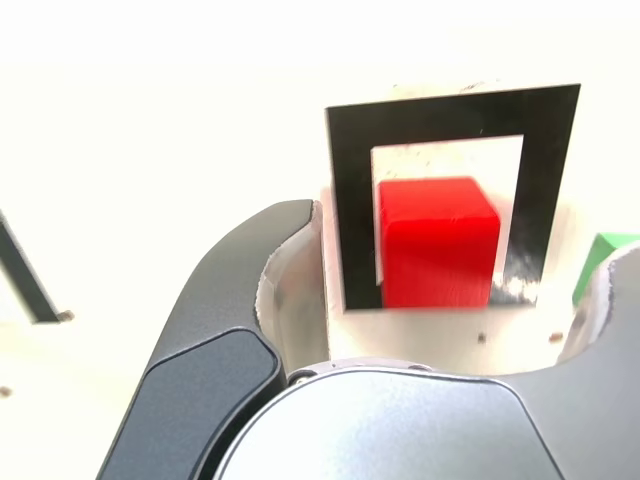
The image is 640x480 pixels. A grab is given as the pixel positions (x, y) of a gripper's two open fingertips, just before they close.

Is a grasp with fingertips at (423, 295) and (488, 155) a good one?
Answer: Yes

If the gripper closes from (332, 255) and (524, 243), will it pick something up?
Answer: Yes

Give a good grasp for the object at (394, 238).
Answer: [[352, 233], [501, 227]]

